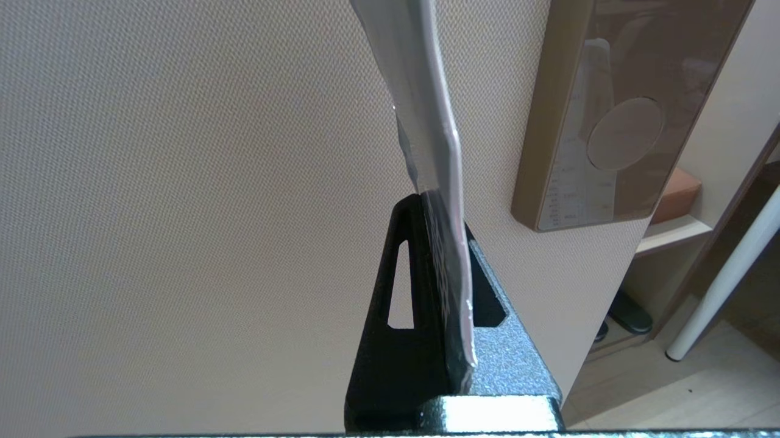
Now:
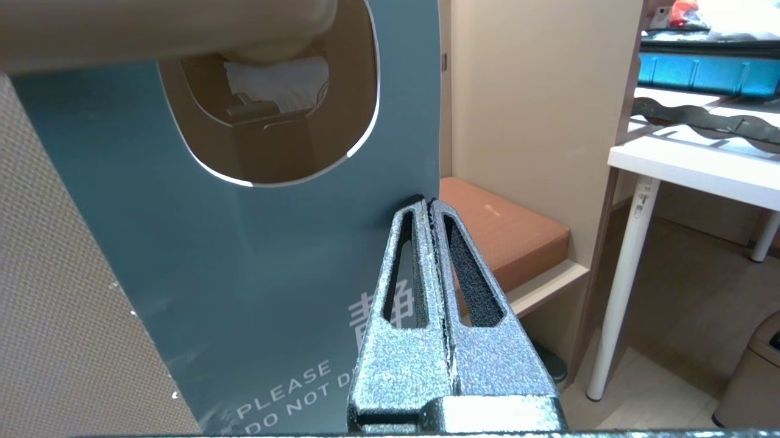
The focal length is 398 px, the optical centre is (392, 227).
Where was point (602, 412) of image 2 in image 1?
[680, 372]
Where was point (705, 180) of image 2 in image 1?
out of view
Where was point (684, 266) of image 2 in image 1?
out of view
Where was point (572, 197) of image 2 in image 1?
[715, 149]
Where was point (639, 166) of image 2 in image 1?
out of view
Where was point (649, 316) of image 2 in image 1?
[755, 294]
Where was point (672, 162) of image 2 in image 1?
out of view
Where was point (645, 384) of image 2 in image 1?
[734, 358]
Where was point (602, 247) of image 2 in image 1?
[735, 208]
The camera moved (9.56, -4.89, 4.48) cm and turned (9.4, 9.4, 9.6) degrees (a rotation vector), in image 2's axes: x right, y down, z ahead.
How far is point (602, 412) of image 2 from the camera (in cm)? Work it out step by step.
In image 1: (680, 372)
Lens distortion: small
Corrected for the turn = (680, 372) rotated by (-9.4, -9.4, -9.6) degrees = (628, 387)
Shift in x = 628 − 602 = 26 px
Pixels from centre = 628 − 392 = 236 px
Depth = (focal length × move right − pixels from centre × move ahead) / shift = (398 × 9.56 − 236 × 4.48) / 26 = (3804.88 − 1057.28) / 26 = 2747.6 / 26 = 105.7 cm
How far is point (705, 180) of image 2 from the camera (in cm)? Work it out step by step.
In image 1: out of view, so can't triangulate
Estimated depth ≈ 65.0 cm
